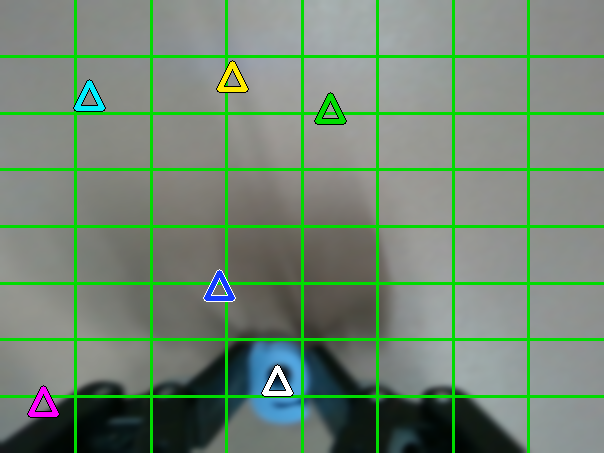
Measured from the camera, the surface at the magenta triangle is 15.6 cm away.
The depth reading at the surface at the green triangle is 13.0 cm.
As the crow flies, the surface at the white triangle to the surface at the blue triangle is 4.4 cm.
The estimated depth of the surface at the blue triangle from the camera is 14.4 cm.
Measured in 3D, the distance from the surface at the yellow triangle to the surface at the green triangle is 3.5 cm.
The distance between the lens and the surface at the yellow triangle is 12.8 cm.
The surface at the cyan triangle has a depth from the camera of 13.0 cm.
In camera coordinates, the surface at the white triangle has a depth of 14.6 cm.
